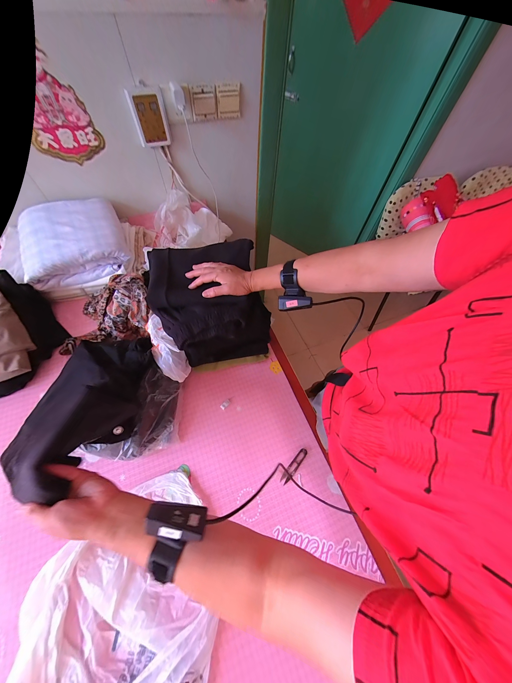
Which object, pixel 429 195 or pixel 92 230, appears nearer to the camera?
pixel 92 230

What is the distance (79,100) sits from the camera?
59.0 cm

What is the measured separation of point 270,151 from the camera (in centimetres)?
82.7

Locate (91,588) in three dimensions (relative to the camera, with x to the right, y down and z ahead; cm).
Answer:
(-31.9, 47.9, 42.8)

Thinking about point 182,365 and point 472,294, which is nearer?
point 472,294

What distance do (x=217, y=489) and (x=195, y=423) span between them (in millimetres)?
166

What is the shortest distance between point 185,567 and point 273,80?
1101 mm

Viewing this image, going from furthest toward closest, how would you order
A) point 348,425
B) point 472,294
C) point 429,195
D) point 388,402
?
point 429,195 > point 348,425 > point 388,402 > point 472,294

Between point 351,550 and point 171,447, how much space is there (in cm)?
47.1

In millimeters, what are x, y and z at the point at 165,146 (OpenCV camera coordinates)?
(-297, -638, 720)

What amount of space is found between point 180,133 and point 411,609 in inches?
42.53

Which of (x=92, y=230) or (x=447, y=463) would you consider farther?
(x=92, y=230)

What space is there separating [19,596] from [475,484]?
0.79 metres

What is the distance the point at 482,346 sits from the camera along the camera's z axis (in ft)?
0.58

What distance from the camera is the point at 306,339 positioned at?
1.64 m

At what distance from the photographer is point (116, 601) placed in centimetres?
42.2

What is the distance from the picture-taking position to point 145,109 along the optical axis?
0.63 m

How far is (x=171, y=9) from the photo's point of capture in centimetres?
54.1

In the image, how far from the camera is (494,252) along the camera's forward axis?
0.20 meters

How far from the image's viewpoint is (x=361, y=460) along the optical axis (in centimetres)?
26.9

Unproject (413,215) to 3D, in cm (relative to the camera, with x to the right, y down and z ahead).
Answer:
(88.0, -70.5, 122.7)

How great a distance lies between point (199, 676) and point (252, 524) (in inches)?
8.92

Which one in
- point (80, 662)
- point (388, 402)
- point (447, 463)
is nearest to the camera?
point (447, 463)
